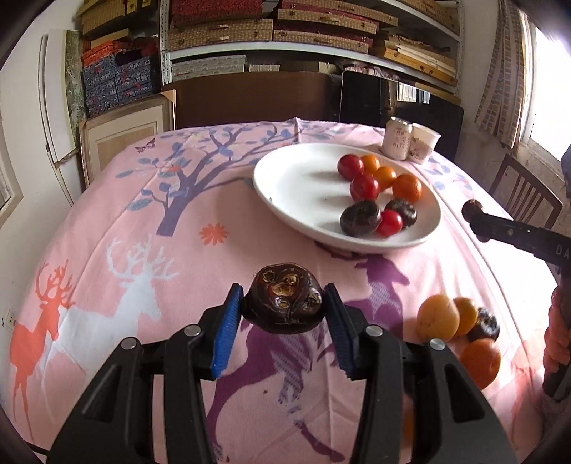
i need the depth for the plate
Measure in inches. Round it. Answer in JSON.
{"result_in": 12}
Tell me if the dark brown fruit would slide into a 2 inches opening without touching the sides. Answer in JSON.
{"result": true}
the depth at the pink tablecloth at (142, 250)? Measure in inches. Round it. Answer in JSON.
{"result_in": 8}
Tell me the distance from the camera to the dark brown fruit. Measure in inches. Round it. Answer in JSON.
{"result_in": 4}
